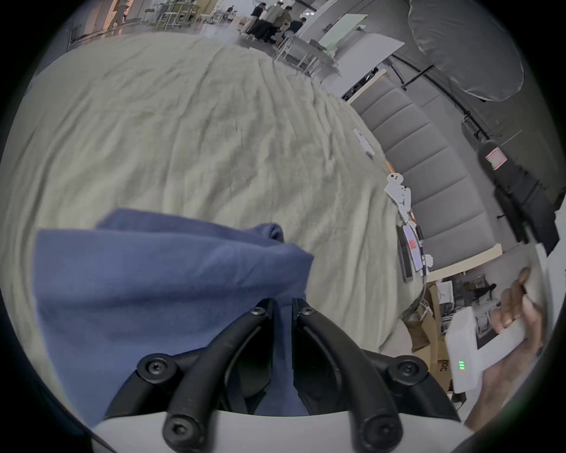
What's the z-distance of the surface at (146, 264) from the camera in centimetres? 9.3 centimeters
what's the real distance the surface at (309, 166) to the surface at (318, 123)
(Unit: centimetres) 21.3 centimeters
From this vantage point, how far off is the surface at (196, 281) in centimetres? 10.8 centimeters
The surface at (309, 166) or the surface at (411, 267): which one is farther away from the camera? the surface at (411, 267)
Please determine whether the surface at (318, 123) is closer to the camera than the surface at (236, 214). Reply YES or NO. NO
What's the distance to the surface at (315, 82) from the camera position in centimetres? 69.2 centimeters
